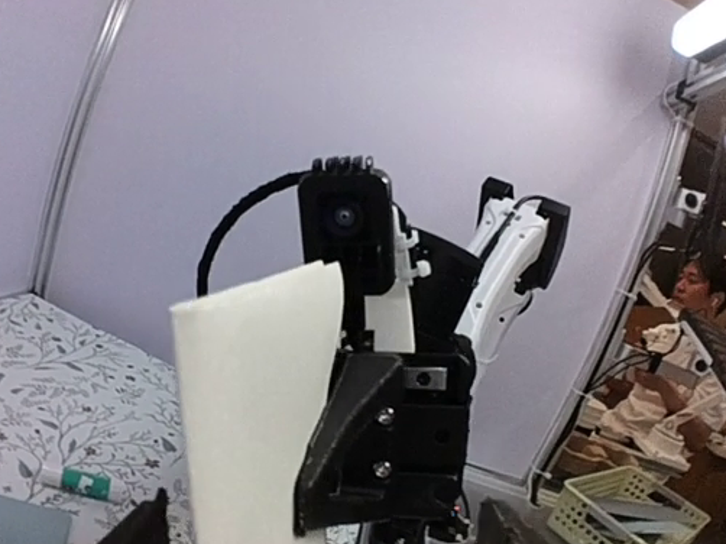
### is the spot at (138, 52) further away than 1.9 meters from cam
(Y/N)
N

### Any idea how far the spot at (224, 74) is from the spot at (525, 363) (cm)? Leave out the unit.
71.0

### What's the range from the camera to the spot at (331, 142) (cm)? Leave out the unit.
78.2

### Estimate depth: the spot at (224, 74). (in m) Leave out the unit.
0.789

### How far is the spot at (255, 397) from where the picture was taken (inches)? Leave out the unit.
3.7

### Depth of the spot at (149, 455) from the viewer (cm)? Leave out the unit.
52.8

